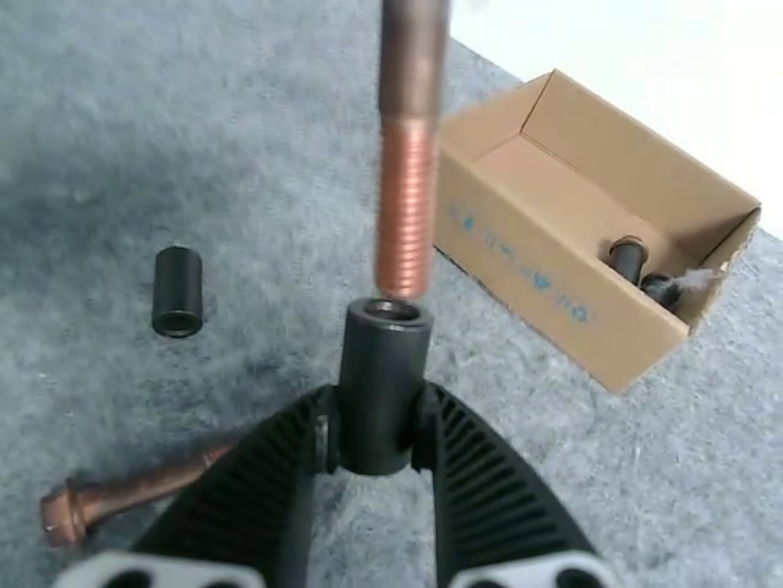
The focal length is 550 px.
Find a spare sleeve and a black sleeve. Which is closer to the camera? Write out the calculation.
Spare sleeve: pixel (178, 293), depth ≈ 21.1 cm
Black sleeve: pixel (382, 369), depth ≈ 11.8 cm
Comparison: 11.8 < 21.1
Answer: black sleeve
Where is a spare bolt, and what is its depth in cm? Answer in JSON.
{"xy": [136, 496], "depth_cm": 16.7}
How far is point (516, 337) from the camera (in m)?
0.27
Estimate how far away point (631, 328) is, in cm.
23.6
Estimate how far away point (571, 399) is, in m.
0.25
